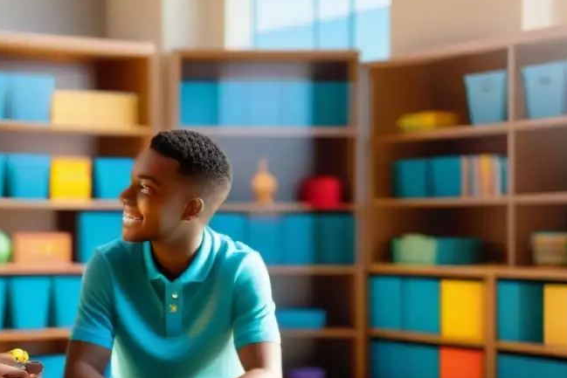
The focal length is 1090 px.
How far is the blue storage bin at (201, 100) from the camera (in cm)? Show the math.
Edge pixels: (198, 79), (198, 126)
Actual size ~ 21.1 cm
Apparent size = 126 - 79 = 47 px
Depth = focal length * actual size / apparent size = 1090 * 21.1 / 47 = 489.3 cm
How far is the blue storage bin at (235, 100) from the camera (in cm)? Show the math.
Edge pixels: (233, 79), (233, 126)
Actual size ~ 21.1 cm
Apparent size = 126 - 79 = 47 px
Depth = focal length * actual size / apparent size = 1090 * 21.1 / 47 = 489.3 cm
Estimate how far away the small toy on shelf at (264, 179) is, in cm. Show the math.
Edge pixels: (259, 159), (270, 204)
Actual size ~ 21.0 cm
Apparent size = sqrt((270 - 259)**2 + (204 - 159)**2) = 46 px
Depth = focal length * actual size / apparent size = 1090 * 21.0 / 46 = 497.6 cm
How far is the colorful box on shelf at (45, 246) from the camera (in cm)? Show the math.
Edge pixels: (12, 247), (72, 247)
Actual size ~ 27.5 cm
Apparent size = 72 - 12 = 60 px
Depth = focal length * actual size / apparent size = 1090 * 27.5 / 60 = 499.6 cm
